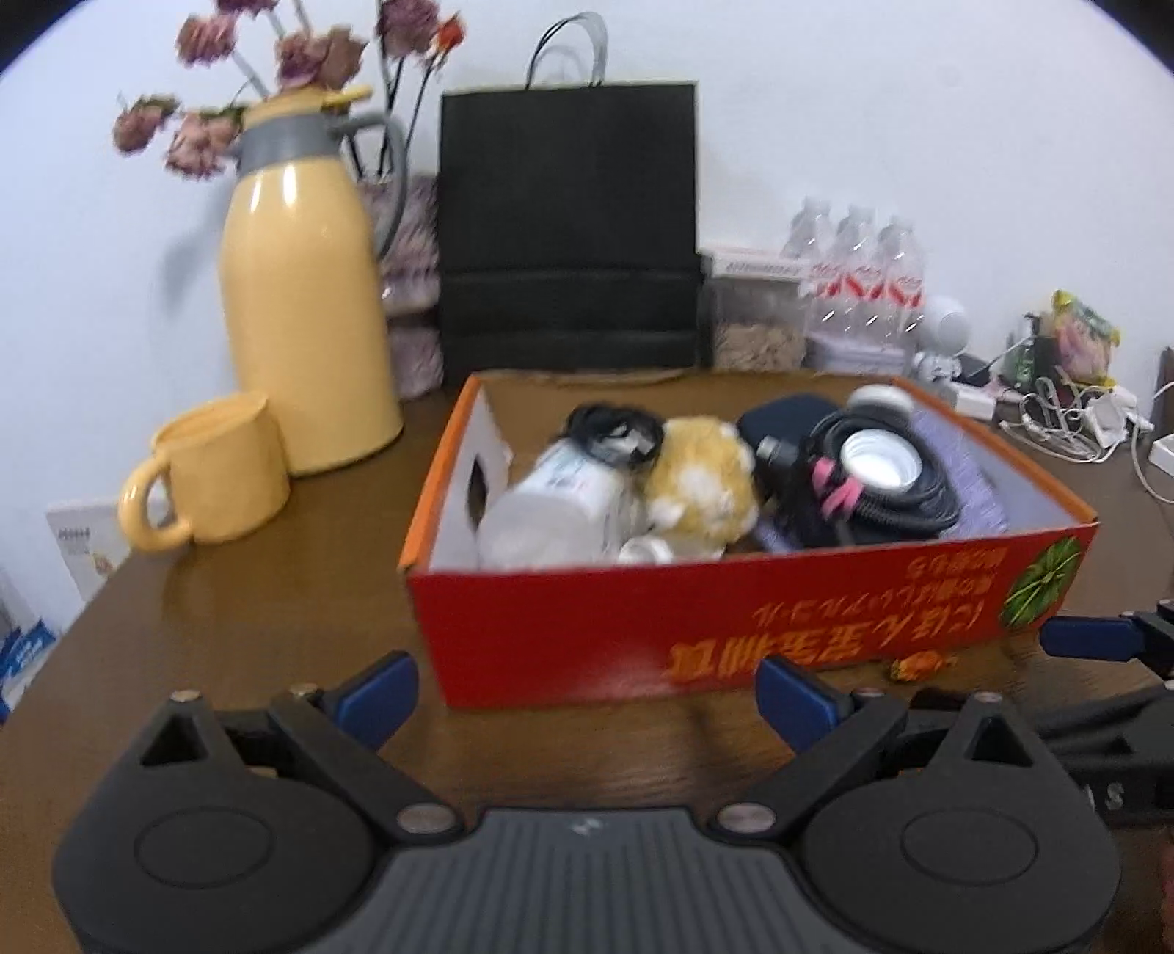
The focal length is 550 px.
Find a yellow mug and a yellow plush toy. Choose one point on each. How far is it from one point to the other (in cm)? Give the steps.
Yellow mug: pixel (218, 459), depth ~ 29.2 cm
Yellow plush toy: pixel (698, 488), depth ~ 24.6 cm
Gap across the image ~ 29.1 cm
Depth gap = 29.2 - 24.6 = 4.6 cm
Straight-line distance = sqrt(gap across the image**2 + depth gap**2) = sqrt(29.1**2 + 4.6**2) = 29.5 cm
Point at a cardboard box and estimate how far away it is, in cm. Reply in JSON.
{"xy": [548, 637], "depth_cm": 18.1}
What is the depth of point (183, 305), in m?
0.56
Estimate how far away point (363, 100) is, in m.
0.30
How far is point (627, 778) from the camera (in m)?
0.18
